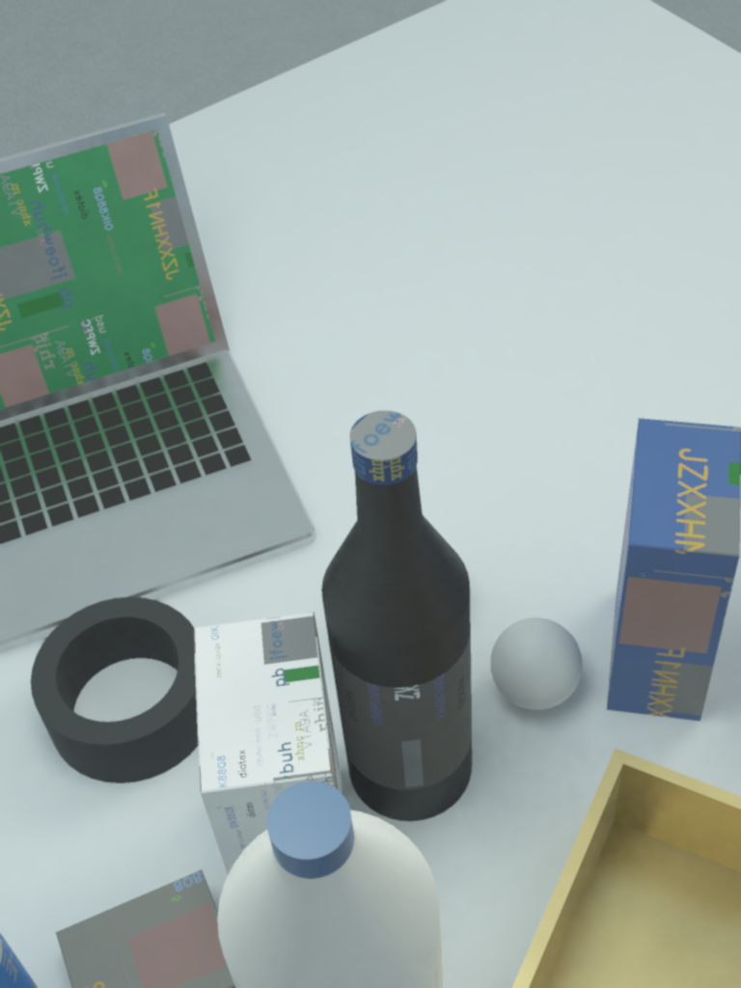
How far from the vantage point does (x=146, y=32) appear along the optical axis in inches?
100.50

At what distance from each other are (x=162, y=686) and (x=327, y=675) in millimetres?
108

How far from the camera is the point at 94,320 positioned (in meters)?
1.025

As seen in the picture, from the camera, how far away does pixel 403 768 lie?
76.6 cm

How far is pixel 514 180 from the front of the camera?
120.1cm

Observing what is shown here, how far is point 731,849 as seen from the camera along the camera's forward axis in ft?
2.512

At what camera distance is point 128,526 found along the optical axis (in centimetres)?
96.1

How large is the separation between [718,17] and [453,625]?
209.1 centimetres

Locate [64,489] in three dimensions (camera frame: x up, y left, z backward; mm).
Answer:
(3, 221, -985)

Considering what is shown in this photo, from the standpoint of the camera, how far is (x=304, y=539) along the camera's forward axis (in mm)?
946

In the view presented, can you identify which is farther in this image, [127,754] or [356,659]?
[127,754]

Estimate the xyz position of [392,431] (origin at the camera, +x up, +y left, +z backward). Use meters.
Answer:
(0.028, -0.010, -0.611)

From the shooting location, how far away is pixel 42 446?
3.327 feet

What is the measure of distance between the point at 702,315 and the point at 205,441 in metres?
0.403

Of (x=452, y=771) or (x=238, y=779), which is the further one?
(x=452, y=771)

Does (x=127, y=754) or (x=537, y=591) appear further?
(x=537, y=591)

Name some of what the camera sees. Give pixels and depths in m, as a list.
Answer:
- ball (535,663): 0.820 m
- box (675,566): 0.733 m

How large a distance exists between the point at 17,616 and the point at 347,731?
0.272 m
